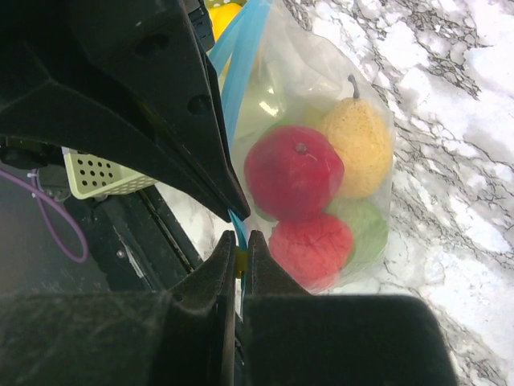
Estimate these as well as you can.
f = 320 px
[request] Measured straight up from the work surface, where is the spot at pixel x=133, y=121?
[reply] About 12.2 inches.
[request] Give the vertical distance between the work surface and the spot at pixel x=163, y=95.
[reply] About 12.4 inches.
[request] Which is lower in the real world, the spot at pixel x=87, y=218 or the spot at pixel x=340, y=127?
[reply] The spot at pixel x=87, y=218.
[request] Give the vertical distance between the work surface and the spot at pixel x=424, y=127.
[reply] About 0.0 inches.
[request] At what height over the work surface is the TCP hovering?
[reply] About 9.7 inches.
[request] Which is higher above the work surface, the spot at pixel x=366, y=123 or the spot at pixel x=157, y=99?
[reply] The spot at pixel x=157, y=99.
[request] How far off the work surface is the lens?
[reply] About 15.3 inches.
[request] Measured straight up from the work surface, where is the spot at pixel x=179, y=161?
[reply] About 11.2 inches.
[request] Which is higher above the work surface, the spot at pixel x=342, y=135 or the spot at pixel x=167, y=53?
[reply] The spot at pixel x=167, y=53.
